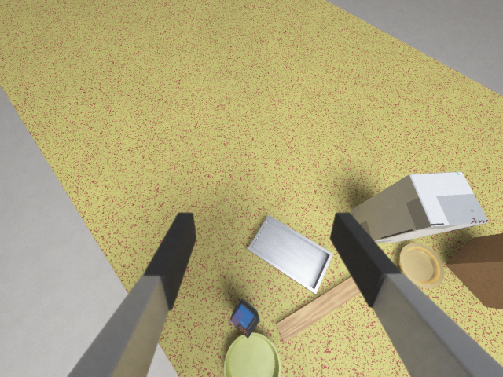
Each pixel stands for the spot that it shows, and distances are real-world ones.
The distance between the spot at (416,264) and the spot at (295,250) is 0.15 meters.
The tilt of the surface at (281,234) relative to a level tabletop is 1 degree.
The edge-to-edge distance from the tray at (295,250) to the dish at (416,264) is 0.08 meters.
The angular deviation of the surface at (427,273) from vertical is 89 degrees.
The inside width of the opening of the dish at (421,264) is 0.04 meters.
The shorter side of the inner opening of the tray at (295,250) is 0.04 meters.
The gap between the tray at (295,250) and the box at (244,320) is 0.05 meters.
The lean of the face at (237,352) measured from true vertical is 89 degrees.
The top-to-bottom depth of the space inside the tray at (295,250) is 0.01 meters.
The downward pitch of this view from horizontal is 67 degrees.
